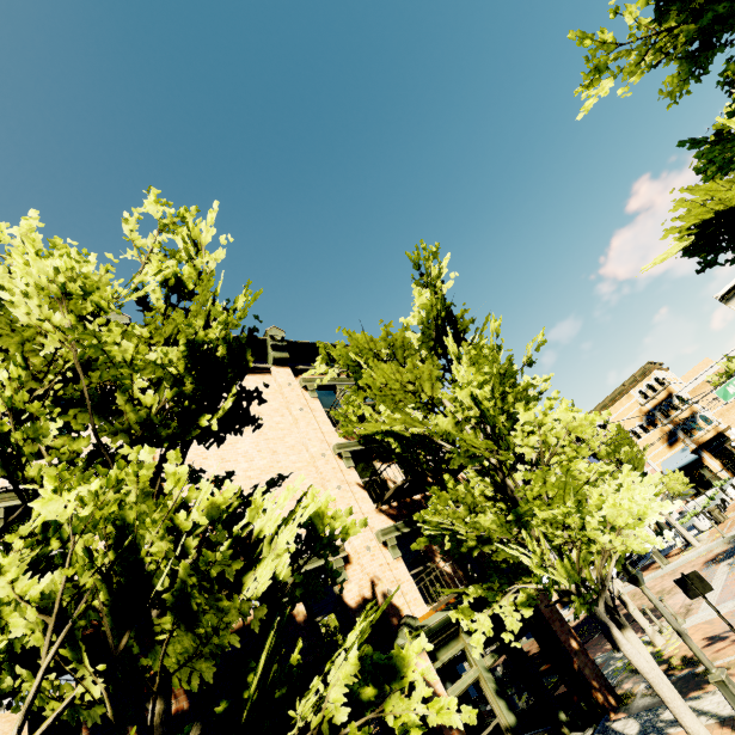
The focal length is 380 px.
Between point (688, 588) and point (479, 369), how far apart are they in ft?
21.9

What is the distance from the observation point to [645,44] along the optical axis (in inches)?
244

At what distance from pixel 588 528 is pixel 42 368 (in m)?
8.71

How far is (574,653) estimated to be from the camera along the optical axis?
10725 millimetres

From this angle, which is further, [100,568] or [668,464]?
[668,464]

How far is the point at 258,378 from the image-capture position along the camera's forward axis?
1333cm

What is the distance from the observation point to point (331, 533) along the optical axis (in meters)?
4.32

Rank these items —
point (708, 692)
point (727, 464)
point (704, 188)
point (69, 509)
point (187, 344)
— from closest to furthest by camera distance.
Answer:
point (69, 509), point (187, 344), point (708, 692), point (704, 188), point (727, 464)

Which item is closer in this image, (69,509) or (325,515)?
(69,509)

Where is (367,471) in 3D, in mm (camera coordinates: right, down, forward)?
(10, 3454, 12701)

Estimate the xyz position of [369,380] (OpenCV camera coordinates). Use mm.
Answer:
(67, 326, 9446)

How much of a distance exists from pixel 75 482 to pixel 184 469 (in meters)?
0.94

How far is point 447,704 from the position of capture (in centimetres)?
318

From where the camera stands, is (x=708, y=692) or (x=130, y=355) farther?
(x=708, y=692)

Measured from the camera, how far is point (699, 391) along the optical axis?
38.2 m

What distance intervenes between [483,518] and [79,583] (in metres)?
6.23

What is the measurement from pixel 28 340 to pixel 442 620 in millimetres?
10092

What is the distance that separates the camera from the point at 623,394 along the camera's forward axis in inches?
1618

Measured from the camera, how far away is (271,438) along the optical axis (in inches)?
460

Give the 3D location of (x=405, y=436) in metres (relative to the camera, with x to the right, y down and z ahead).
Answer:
(0.98, 1.77, 9.74)

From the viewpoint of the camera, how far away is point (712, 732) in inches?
281

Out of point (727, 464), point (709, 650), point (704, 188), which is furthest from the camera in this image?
point (727, 464)

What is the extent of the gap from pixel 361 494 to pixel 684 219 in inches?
504
